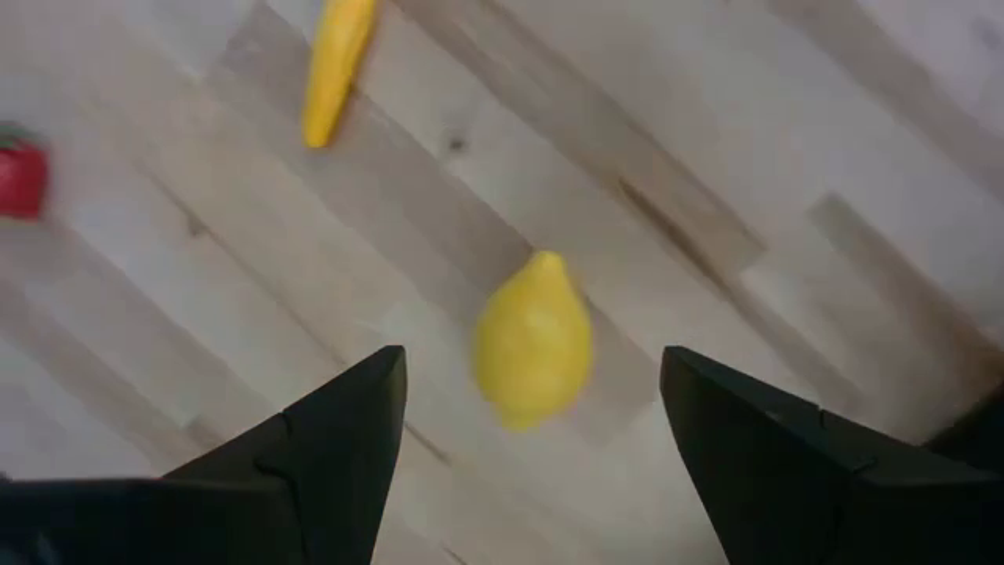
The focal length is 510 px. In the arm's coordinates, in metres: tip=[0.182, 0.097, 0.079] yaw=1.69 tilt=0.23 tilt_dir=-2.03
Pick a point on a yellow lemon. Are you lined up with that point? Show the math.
Yellow lemon: at (534, 341)
Where the gripper would land: (570, 286)
Error right in the picture ≈ -0.011 m
Error up in the picture ≈ -0.017 m
Picture right, in the arm's axes = (cos(yaw), sin(yaw)) = (cos(1.69), sin(1.69)) = (-0.119, 0.993)
Picture up, in the arm's axes = (-sin(yaw), cos(yaw)) = (-0.993, -0.119)
Move = error right · picture right + error up · picture up = -0.011 · (-0.119, 0.993) + (-0.017) · (-0.993, -0.119) = (0.018, -0.009) m
Goal = tip + move = (0.182, 0.097) + (0.018, -0.009) = (0.200, 0.088) m
Distance to move = √(0.018² + (-0.009)²) = 0.02012 m
Lined up (within 0.02 m)? 0.02012 ≥ 0.02, so no
